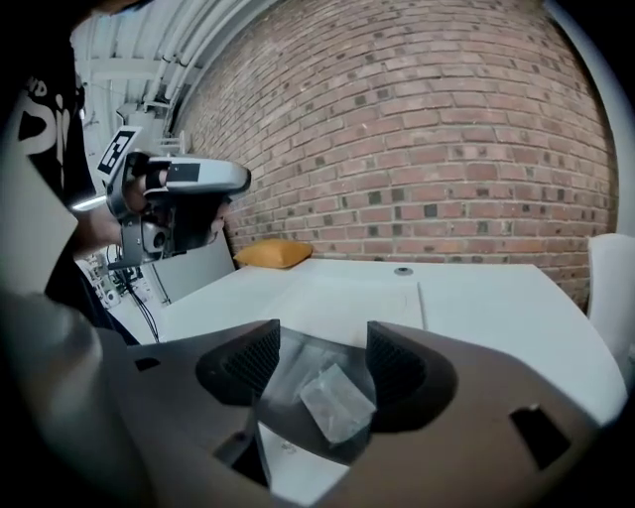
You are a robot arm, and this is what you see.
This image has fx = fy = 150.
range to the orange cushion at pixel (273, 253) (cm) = 56.3
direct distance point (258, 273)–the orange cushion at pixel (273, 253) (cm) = 14.3
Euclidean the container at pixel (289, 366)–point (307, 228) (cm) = 54.3
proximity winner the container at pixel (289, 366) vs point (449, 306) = container at pixel (289, 366)
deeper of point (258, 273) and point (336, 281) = point (258, 273)
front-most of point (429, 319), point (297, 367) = point (297, 367)
